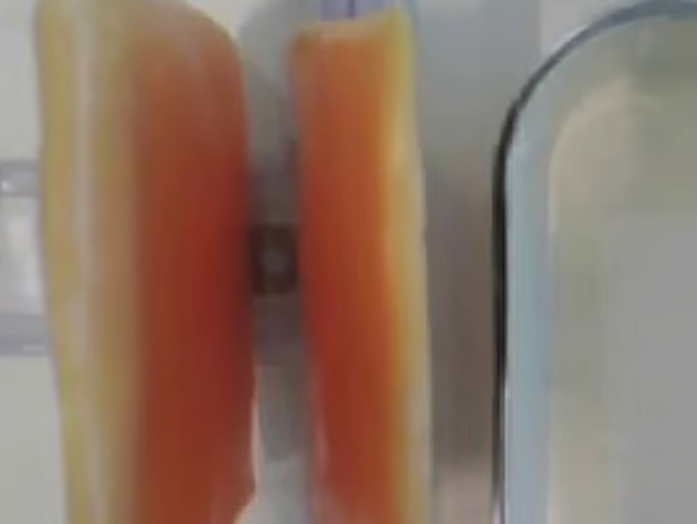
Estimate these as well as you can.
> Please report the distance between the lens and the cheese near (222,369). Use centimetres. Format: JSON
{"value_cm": 20.4}
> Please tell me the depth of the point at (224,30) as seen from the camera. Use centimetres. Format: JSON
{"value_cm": 23.3}
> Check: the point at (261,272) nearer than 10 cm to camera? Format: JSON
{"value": false}
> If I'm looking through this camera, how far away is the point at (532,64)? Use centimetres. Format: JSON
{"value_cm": 22.8}
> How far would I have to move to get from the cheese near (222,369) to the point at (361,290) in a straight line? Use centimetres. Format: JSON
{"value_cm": 5.0}
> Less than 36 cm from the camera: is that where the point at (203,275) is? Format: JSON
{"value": true}
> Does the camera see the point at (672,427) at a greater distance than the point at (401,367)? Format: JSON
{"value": true}
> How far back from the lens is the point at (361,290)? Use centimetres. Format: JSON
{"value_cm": 16.1}
